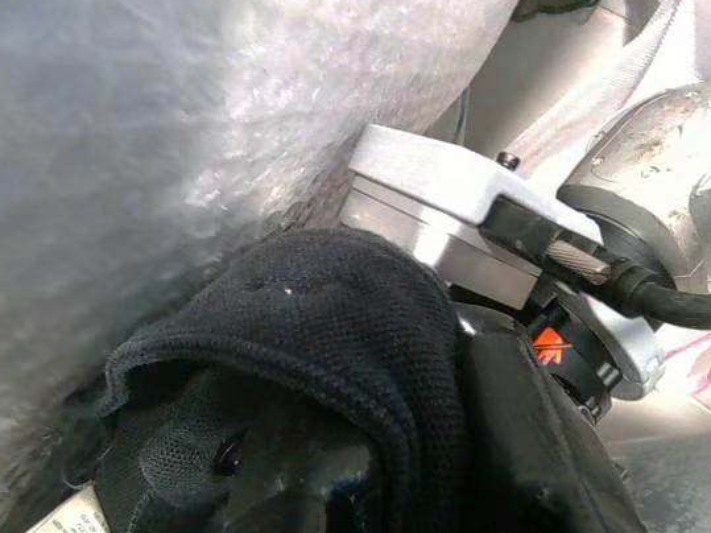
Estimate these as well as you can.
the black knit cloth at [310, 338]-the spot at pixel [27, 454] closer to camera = The black knit cloth at [310, 338]
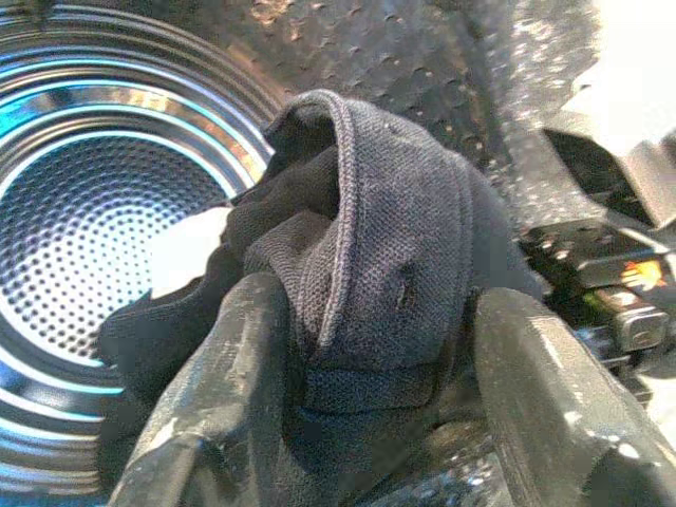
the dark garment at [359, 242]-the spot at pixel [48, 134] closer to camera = The dark garment at [359, 242]
